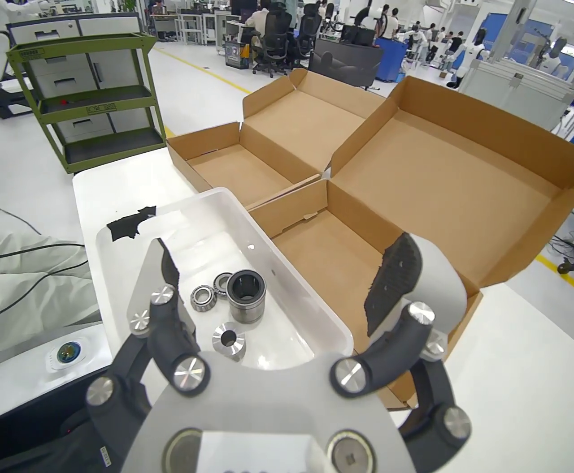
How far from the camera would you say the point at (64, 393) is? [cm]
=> 41.5 cm
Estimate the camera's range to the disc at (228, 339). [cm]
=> 25.9 cm
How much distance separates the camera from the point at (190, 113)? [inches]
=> 82.5 in
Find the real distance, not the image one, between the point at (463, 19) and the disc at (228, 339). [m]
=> 7.137 m
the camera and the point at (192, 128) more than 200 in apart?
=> No
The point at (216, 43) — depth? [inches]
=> 155.6 in
